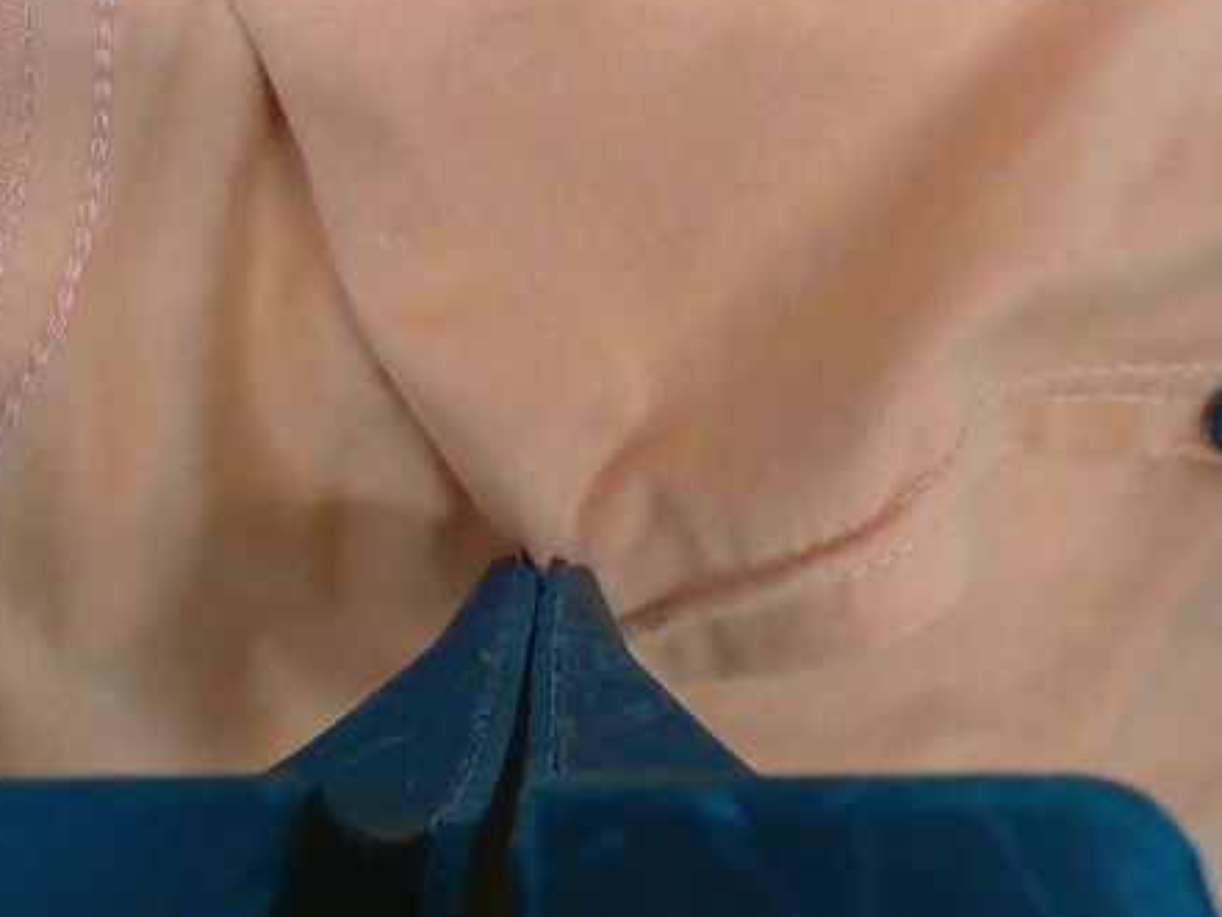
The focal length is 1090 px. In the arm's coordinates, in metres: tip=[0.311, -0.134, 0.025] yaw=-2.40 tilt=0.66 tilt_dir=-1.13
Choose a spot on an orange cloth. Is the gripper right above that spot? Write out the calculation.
Orange cloth: at (804, 117)
Going straight down, the gripper lands at: (540, 575)
Gap right in the image ~ 0.035 m
Gap up in the image ~ 0.062 m
Image right, in the arm's axes = (cos(yaw), sin(yaw)) = (cos(-2.40), sin(-2.40)) = (-0.737, -0.675)
Image up, in the arm's axes = (-sin(yaw), cos(yaw)) = (0.675, -0.737)
Move = gap right * image right + gap up * image up = 0.035 * (-0.737, -0.675) + 0.062 * (0.675, -0.737) = (0.016, -0.069) m
Target = tip + move = (0.311, -0.134) + (0.016, -0.069) = (0.327, -0.203) m
Length of the move = sqrt(0.016**2 + (-0.069)**2) = 0.071 m
Lined up (within 0.02 m)? 0.071 >= 0.02, so no
